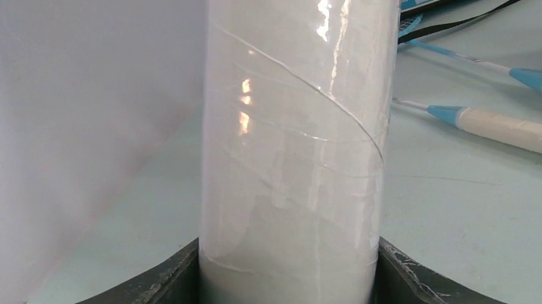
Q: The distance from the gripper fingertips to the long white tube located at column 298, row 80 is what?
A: Close to 77 millimetres.
